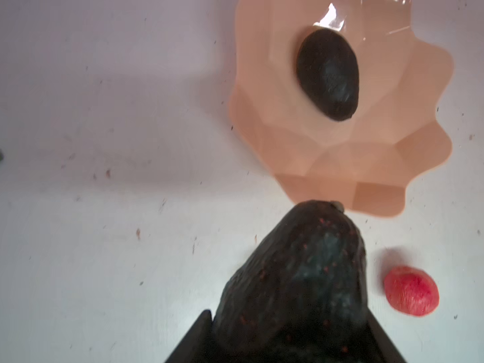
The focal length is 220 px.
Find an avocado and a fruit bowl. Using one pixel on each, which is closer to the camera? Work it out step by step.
Avocado: at (326, 61), depth ≈ 23.3 cm
Fruit bowl: at (353, 161), depth ≈ 28.2 cm
Depths: 23.3 < 28.2
Closer to the camera: avocado
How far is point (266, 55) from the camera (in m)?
0.236
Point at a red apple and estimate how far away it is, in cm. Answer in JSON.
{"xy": [411, 290], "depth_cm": 25.4}
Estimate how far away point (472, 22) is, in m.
0.354
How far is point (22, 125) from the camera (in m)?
0.212
